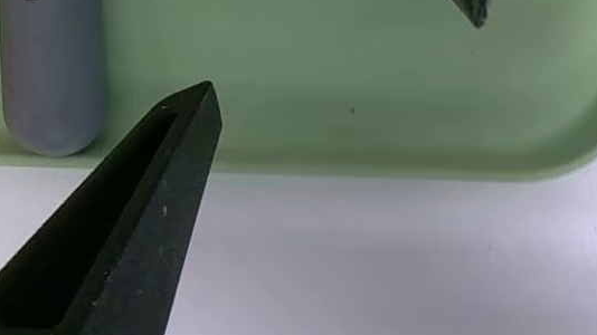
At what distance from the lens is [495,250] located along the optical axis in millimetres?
201

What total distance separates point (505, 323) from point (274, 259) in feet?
0.226

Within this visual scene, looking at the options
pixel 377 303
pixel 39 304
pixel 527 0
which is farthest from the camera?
pixel 377 303

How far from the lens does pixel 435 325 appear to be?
8.20 inches

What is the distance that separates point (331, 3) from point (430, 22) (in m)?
0.027

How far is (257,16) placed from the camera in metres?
0.200

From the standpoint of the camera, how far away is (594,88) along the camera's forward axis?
0.619ft

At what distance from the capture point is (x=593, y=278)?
0.649 feet

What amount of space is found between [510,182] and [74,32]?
11.9 centimetres

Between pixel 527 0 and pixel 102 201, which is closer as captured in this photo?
pixel 102 201

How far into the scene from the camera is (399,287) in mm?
208

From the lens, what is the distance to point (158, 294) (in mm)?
105

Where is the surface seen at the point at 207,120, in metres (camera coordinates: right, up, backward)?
(-0.014, 0.008, -0.125)

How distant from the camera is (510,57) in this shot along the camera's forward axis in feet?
0.626

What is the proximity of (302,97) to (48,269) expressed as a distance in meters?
0.117

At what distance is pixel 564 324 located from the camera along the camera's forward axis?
20.1 cm

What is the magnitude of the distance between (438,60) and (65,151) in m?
0.101

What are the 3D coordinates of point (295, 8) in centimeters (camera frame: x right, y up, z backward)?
(0.0, 4.3, -19.8)

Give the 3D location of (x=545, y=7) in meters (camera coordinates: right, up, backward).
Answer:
(0.066, 0.043, -0.187)

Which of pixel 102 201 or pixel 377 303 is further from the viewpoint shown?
pixel 377 303

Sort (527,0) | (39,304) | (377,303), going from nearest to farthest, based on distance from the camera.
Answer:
(39,304), (527,0), (377,303)

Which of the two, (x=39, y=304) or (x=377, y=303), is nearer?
(x=39, y=304)

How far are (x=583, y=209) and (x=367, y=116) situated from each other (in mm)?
66
